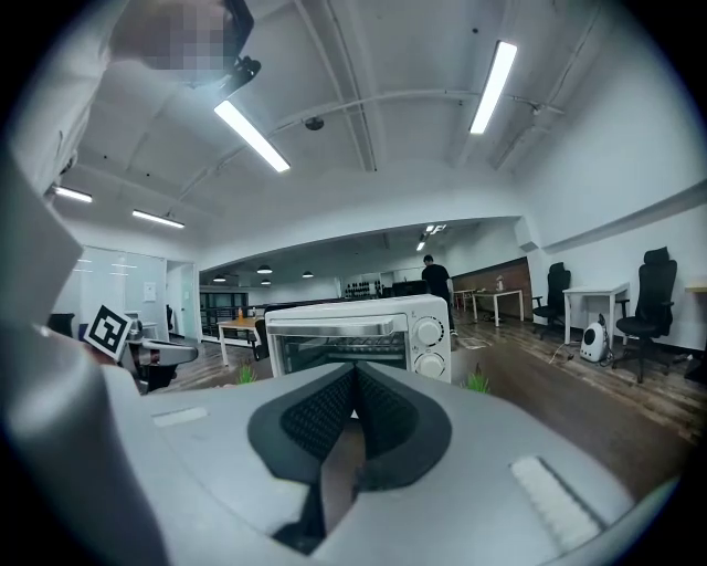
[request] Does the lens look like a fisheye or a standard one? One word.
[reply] Fisheye
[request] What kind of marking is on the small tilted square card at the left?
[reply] Black and white fiducial-style pattern
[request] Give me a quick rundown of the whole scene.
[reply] A gripper with dark textured jaws points at a white toaster oven with two knobs in a large white-walled office-like room. Desks and black office chairs sit around the room, and a person in dark clothes stands in the background. Long tube lights hang from the ceiling.
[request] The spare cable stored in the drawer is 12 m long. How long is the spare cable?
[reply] 12 m
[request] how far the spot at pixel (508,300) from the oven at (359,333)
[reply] approx 16.0 ft
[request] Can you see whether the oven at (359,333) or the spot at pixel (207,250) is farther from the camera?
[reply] The farther one is the spot at pixel (207,250).
